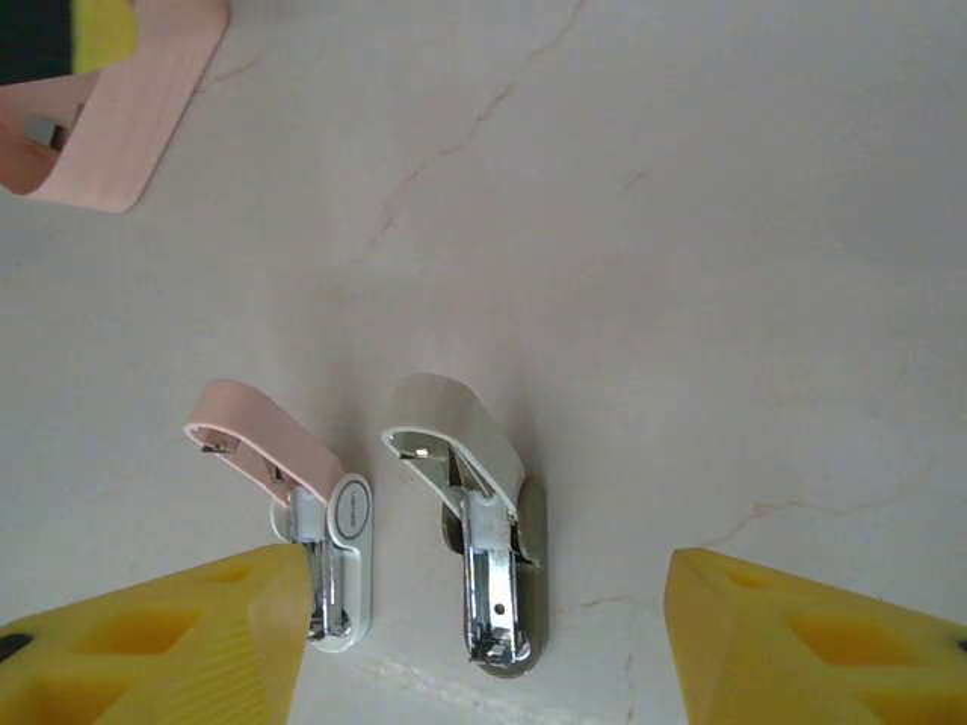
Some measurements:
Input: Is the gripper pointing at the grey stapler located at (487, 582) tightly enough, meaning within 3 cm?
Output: No
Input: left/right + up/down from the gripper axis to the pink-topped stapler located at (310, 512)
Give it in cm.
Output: Move the gripper 6.2 cm to the left and 6.8 cm down.
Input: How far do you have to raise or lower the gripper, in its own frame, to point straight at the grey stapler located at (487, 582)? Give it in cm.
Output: In the end effector's frame, the vertical correction needed to align with the grey stapler located at (487, 582) is 7.3 cm down.
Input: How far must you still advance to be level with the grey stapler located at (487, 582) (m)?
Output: Estimated 0.066 m.
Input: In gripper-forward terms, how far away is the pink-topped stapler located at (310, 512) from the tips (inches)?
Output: It's 3.6 in.
